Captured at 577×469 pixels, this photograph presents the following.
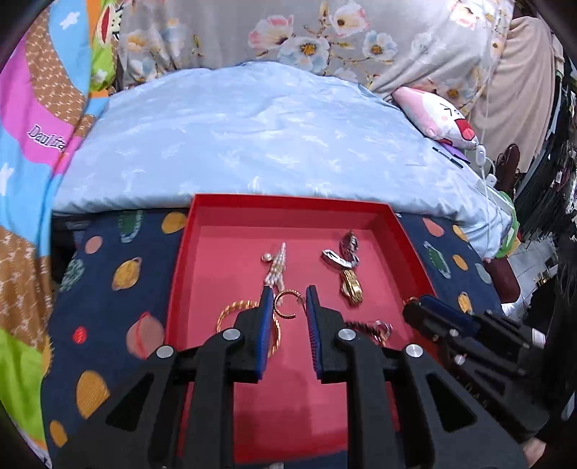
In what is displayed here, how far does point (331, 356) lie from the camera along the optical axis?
0.228ft

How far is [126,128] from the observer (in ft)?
1.062

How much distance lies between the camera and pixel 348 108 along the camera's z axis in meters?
0.655

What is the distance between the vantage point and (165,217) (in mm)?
255

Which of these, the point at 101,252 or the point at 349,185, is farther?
the point at 349,185

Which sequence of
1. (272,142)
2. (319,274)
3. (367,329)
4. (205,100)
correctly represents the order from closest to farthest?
(367,329) < (319,274) < (272,142) < (205,100)

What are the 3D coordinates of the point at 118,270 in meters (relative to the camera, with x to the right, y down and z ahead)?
(-0.193, 0.040, 0.195)

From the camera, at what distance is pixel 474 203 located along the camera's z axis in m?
0.404

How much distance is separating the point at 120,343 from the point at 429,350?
308 millimetres

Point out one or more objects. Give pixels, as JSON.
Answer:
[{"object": "gold hoop earring", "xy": [285, 306]}]

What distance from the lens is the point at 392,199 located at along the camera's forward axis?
0.318m

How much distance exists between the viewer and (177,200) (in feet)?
0.808

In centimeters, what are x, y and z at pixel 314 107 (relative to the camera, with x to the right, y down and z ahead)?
(7.4, -36.6, 56.1)

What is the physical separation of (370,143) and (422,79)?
0.748 m

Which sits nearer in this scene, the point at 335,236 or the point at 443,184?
the point at 335,236

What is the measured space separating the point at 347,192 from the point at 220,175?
172 millimetres

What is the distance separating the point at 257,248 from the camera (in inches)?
9.77

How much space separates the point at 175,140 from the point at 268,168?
0.175 m
